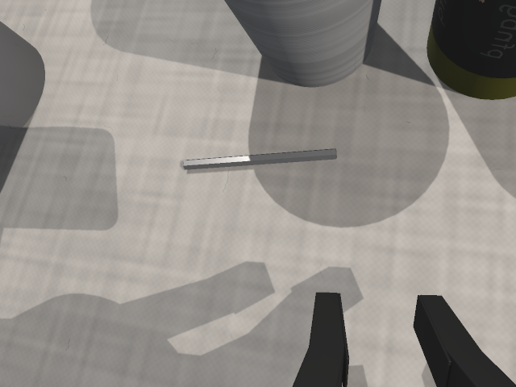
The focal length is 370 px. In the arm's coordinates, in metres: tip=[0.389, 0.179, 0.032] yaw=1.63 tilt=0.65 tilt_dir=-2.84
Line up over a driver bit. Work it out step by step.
Driver bit: pixel (260, 159)
Where the gripper would land if lowered vertically: (375, 308)
Gap right in the picture ≈ -0.045 m
Gap up in the picture ≈ 0.059 m
Picture right, in the arm's axes = (cos(yaw), sin(yaw)) = (cos(1.63), sin(1.63)) = (-0.059, 0.998)
Picture up, in the arm's axes = (-sin(yaw), cos(yaw)) = (-0.998, -0.059)
Move = gap right · picture right + gap up · picture up = -0.045 · (-0.059, 0.998) + 0.059 · (-0.998, -0.059) = (-0.056, -0.048) m
New position = tip + move = (0.389, 0.179) + (-0.056, -0.048) = (0.333, 0.131) m
Length of the move = √((-0.056)² + (-0.048)²) = 0.074 m
Lined up before the move (within 0.02 m)? 0.074 ≥ 0.02, so no
